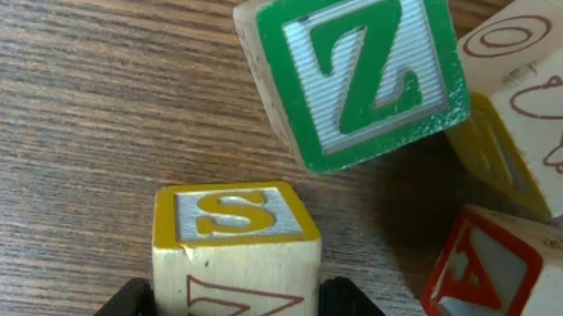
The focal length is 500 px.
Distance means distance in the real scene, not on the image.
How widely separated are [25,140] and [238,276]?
0.183 ft

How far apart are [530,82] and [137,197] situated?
0.268ft

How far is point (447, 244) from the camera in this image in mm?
127

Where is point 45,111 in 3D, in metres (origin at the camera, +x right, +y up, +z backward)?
(-0.051, 0.010, -0.102)

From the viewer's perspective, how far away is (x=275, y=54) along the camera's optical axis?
0.254 ft

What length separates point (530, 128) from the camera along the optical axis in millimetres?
89

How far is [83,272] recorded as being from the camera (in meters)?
0.114

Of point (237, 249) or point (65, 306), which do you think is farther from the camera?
point (65, 306)

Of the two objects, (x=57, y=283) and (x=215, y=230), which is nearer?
(x=215, y=230)

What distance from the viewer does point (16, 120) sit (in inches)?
4.00

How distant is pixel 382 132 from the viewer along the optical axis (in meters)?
0.084

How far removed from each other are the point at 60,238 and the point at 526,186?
0.321 feet

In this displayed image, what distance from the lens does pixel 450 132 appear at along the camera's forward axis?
117mm

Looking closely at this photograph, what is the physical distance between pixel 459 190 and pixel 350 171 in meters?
0.029

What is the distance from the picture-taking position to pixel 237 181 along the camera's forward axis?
11.5 cm

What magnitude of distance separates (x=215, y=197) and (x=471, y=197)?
0.065m

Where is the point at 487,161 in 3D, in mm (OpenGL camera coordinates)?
(42, -1, -107)

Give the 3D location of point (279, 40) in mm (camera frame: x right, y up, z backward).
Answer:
(0, 18, -77)

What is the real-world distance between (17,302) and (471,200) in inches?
4.40

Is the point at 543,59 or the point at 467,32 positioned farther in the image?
the point at 467,32

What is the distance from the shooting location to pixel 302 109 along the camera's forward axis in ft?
0.265
